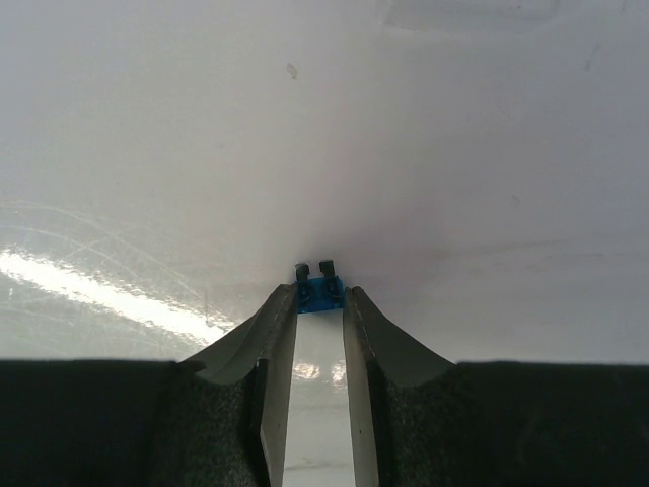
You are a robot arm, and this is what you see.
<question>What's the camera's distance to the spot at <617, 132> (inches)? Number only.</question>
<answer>5.3</answer>
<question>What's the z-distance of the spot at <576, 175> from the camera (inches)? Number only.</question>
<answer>5.5</answer>
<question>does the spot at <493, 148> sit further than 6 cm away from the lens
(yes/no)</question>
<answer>Yes</answer>
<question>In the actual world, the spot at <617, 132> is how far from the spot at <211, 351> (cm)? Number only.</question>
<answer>14.7</answer>
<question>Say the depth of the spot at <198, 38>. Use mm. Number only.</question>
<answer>129</answer>
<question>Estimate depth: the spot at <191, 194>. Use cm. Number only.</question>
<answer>14.3</answer>
